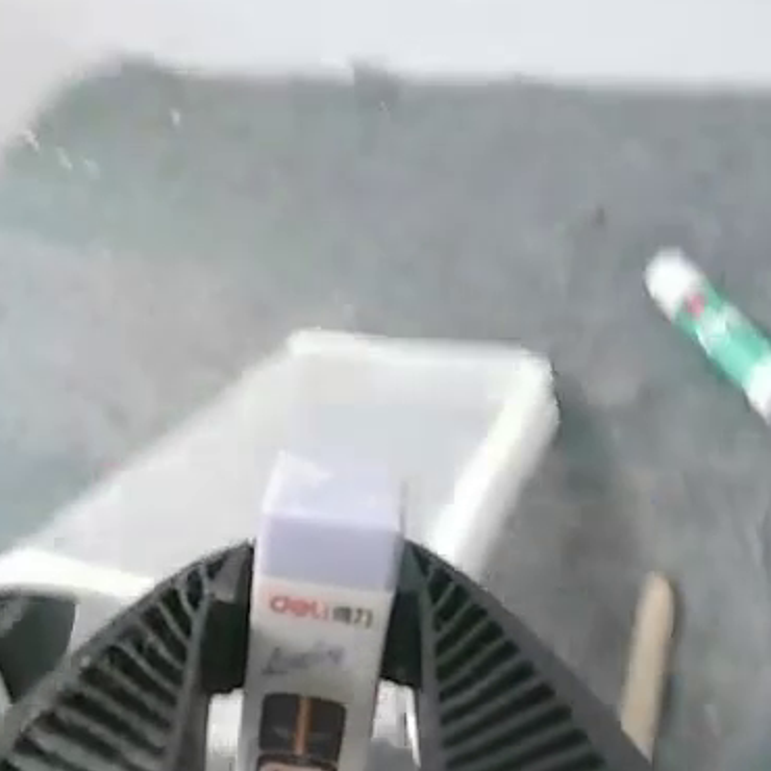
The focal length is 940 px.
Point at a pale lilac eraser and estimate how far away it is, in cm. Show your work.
Pixel: (324, 532)
Edges: (244, 676), (376, 695)
Span in the image = sqrt((376 - 244)^2 + (695 - 676)^2) = 133 px
Actual span ≈ 1.7 cm
Distance = focal length * actual span / span in the image = 940 * 1.7 / 133 = 12.0 cm
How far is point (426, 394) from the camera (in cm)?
42.6
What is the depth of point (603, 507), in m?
0.356
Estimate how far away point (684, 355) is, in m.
0.395
